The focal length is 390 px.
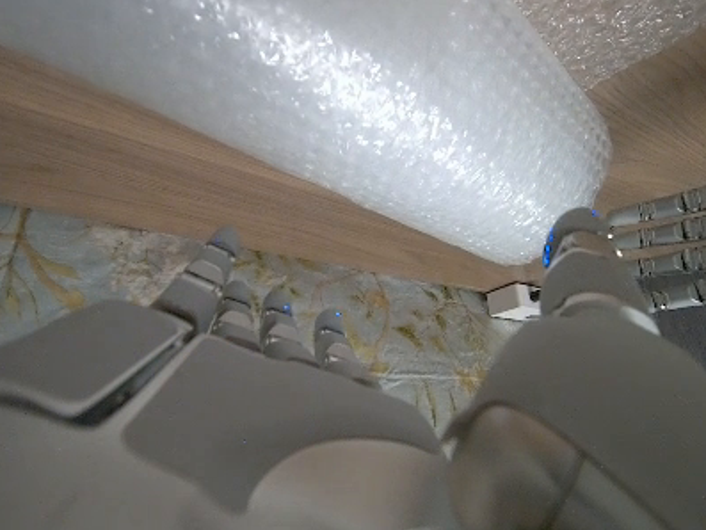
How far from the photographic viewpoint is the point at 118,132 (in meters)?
0.333

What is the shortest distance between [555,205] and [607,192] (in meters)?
0.283

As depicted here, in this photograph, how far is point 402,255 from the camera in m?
0.598

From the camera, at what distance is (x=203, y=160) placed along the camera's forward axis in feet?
1.225

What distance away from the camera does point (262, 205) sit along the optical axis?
45.1 cm

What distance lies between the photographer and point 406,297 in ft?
2.141

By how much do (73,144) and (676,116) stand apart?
0.538 m

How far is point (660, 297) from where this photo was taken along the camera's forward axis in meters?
0.335

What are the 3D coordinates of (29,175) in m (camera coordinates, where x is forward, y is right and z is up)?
(0.372, -0.314, 0.080)

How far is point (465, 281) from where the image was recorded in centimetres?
72.0

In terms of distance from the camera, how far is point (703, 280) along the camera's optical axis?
31.6cm

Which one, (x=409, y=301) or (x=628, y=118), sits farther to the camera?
(x=409, y=301)

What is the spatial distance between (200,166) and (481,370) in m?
0.511

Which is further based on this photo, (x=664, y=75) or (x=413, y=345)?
(x=413, y=345)

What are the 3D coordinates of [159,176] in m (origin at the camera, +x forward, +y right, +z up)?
(0.390, -0.195, 0.081)

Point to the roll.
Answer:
(296, 59)

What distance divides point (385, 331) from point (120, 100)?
0.420 meters
